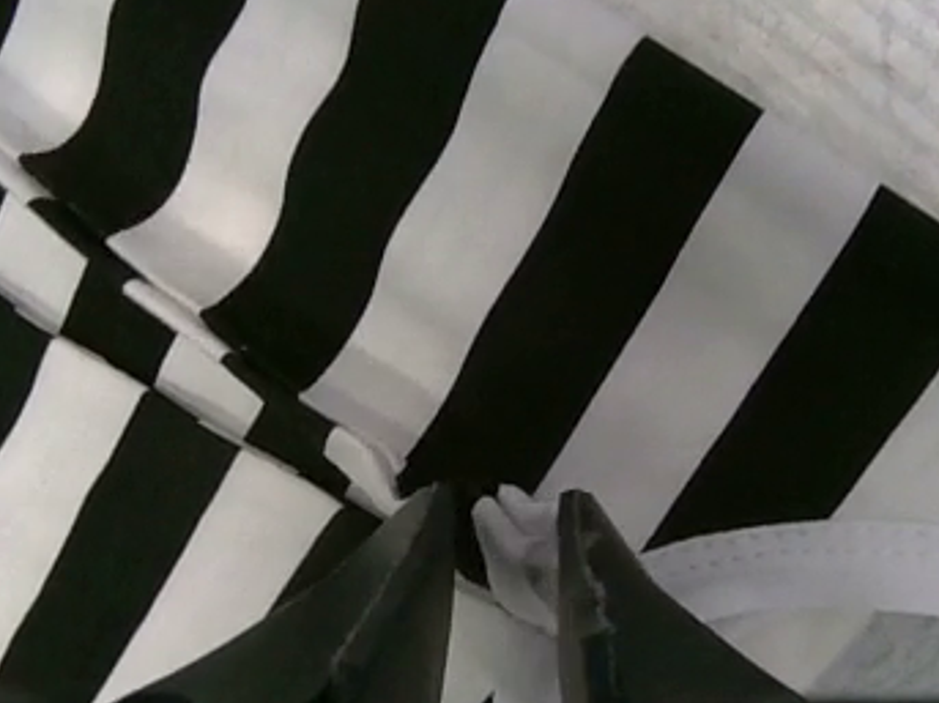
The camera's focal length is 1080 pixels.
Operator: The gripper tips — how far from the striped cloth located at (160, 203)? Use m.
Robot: 0.081 meters.
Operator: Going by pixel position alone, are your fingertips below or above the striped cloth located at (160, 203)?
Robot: Below.
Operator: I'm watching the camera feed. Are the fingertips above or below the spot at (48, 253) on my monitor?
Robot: Below.
